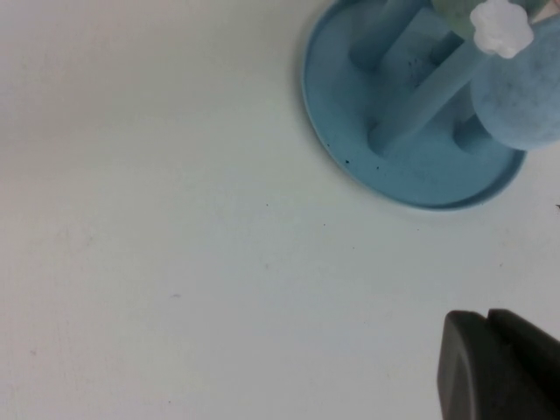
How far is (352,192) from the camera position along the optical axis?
15.56 inches

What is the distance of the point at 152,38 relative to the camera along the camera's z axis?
397mm

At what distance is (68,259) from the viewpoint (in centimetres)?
33.1

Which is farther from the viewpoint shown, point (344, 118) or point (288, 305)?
point (344, 118)

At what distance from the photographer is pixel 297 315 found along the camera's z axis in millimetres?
355

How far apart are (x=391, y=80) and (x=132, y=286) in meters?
0.258

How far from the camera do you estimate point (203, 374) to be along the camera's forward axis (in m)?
0.328

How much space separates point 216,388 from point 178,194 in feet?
0.427

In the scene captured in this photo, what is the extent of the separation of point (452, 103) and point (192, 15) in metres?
0.223

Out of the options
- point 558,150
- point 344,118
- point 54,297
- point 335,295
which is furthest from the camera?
point 558,150

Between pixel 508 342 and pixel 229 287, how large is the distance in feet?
0.873

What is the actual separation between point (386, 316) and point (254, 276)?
9.7cm

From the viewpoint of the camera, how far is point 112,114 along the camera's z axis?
1.212ft

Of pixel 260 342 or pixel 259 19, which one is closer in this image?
pixel 260 342

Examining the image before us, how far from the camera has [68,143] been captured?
355 mm

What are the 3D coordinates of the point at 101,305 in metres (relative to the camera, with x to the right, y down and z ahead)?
(-0.108, 0.055, 0.328)

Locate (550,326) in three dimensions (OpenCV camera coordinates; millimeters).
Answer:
(206, 83, 401)

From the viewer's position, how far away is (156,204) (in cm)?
35.6

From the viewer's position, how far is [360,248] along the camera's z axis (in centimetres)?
38.3

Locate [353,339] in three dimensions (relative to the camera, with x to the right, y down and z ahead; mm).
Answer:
(52, 83, 359)

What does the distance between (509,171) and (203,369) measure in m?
0.289

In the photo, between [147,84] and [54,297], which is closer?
[54,297]

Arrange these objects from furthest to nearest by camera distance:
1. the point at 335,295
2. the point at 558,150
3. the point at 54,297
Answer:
the point at 558,150 → the point at 335,295 → the point at 54,297
